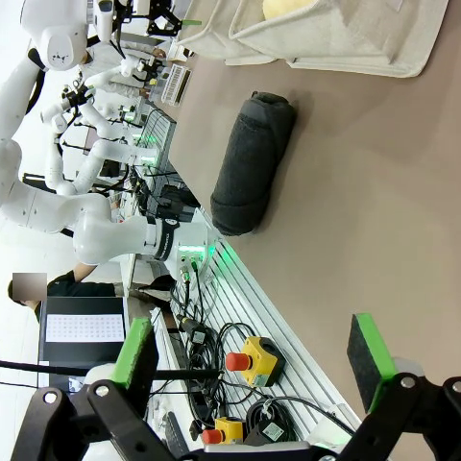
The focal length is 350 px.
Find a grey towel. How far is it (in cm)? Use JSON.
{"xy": [252, 161], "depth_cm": 46.8}
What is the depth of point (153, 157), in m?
1.96
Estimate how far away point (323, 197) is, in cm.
40.9
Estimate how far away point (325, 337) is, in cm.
36.7
